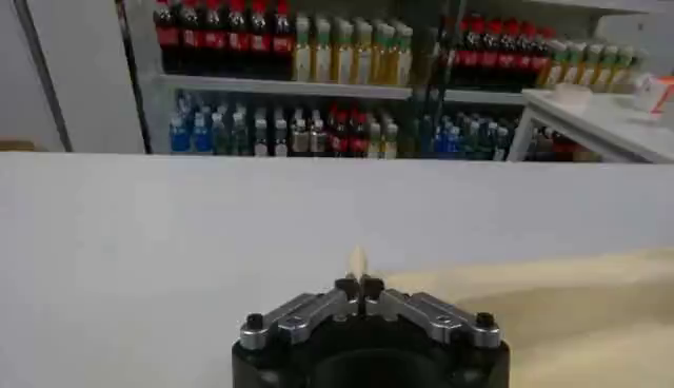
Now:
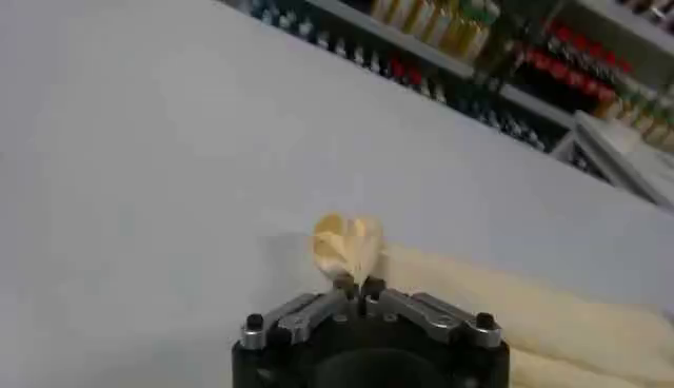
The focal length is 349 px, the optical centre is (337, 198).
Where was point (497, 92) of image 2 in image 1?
[441, 99]
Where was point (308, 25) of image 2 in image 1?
[240, 112]
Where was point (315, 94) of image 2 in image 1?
[252, 221]
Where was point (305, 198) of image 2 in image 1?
out of view
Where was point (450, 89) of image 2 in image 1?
[397, 114]
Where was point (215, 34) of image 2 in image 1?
[128, 200]
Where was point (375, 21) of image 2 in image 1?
[302, 83]
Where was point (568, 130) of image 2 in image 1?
[522, 107]
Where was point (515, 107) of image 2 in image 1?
[464, 105]
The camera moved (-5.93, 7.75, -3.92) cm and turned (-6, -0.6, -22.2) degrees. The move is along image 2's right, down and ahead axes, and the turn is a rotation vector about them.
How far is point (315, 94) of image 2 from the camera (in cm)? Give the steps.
In image 1: (252, 221)
Lens distortion: small
With the camera's turn undone = (252, 221) rotated by (6, 0.6, 22.2) degrees = (260, 152)
Parallax in y = 152 - 94 = 58 px
Pixels from centre = 152 - 198 = -46 px
Depth = (focal length × move down - pixels from centre × move ahead) / parallax = (349 × 7.75 - (-46) × (-3.92)) / 58 = (2704.75 - 180.32) / 58 = 2524.43 / 58 = 43.5 cm
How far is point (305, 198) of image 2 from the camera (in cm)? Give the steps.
In image 1: out of view, so can't triangulate
Depth by eye ≈ 28.5 cm
